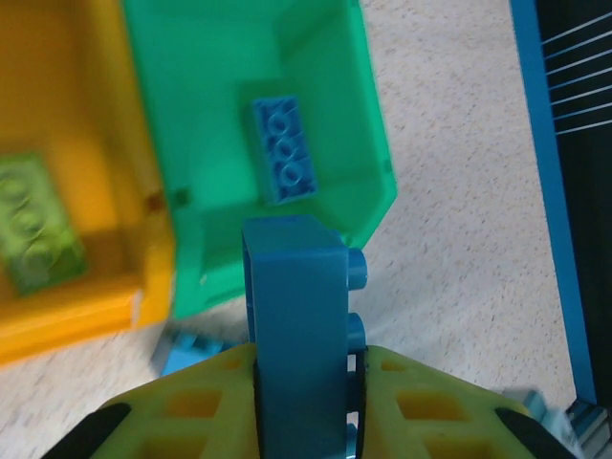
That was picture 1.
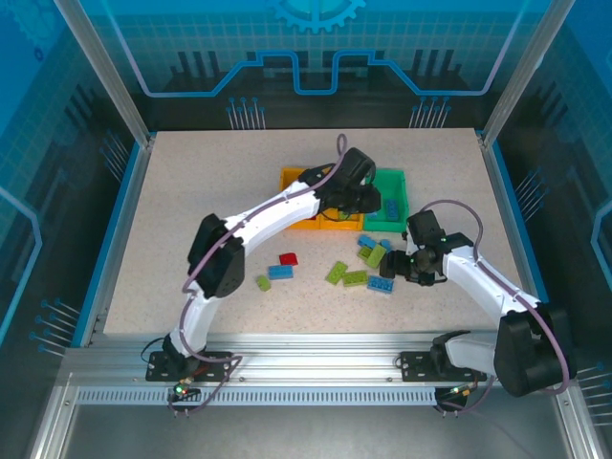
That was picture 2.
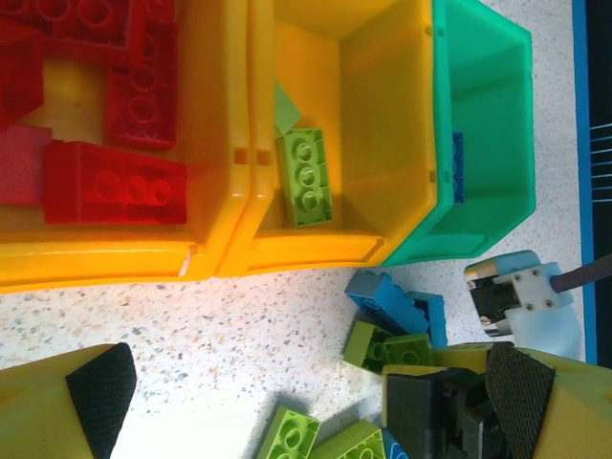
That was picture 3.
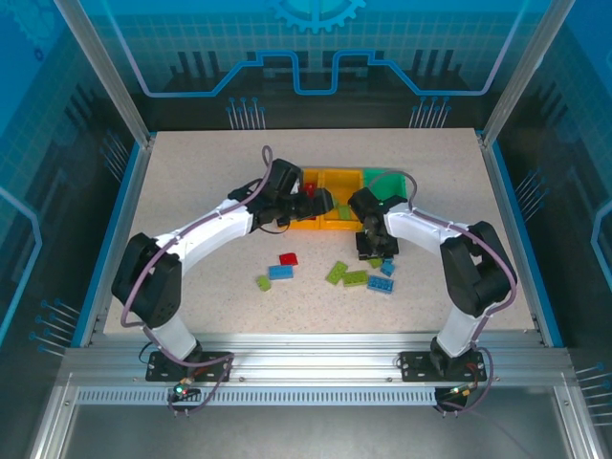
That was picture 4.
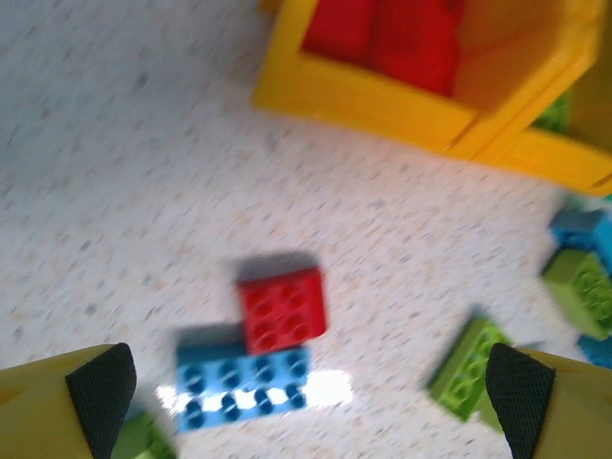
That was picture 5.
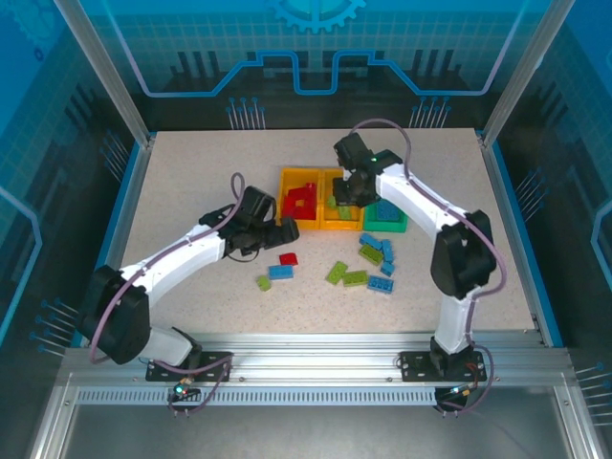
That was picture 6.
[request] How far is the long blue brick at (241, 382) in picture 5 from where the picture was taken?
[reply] Roughly 17.1 centimeters.
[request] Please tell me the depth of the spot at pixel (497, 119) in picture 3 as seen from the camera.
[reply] Roughly 30.3 centimeters.
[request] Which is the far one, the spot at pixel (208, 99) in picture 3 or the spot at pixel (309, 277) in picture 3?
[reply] The spot at pixel (309, 277) in picture 3.
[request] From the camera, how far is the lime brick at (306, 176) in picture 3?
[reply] Roughly 25.2 centimeters.
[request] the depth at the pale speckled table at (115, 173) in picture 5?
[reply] Roughly 16.4 centimeters.
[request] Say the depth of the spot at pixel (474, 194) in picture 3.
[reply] Roughly 32.0 centimeters.
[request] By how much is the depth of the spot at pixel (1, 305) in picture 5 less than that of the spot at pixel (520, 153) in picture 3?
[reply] 13.7 centimeters.
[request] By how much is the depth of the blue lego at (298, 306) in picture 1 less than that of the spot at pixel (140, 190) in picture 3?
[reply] 9.8 centimeters.
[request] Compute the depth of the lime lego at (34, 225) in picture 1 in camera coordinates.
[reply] Roughly 17.6 centimeters.
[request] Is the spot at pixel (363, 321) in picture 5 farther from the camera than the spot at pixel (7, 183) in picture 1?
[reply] Yes.
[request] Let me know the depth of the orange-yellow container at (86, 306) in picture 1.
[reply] Roughly 16.1 centimeters.
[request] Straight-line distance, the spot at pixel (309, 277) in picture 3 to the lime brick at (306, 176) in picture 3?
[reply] Roughly 7.1 centimeters.
